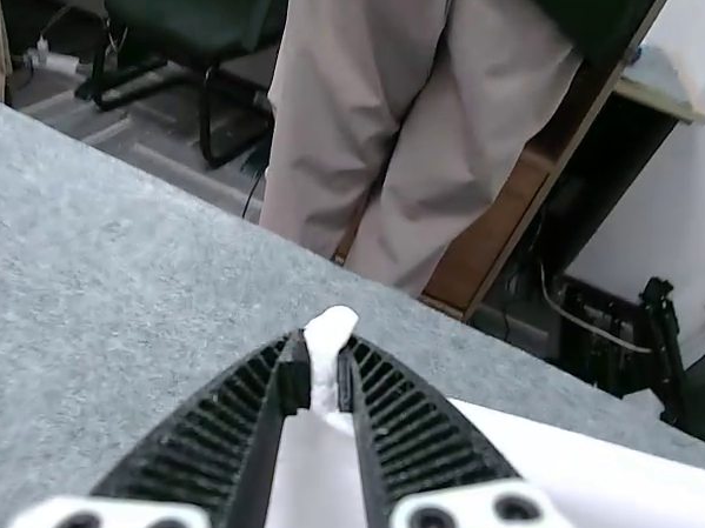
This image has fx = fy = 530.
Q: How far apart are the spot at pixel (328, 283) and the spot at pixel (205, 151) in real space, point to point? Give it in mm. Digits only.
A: 1310
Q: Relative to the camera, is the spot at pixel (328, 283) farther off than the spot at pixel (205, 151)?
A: No.
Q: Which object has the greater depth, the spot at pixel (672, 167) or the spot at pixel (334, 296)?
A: spot at pixel (672, 167)
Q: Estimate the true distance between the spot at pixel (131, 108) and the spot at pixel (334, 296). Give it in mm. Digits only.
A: 1614
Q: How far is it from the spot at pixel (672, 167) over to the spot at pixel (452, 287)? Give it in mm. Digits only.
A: 600
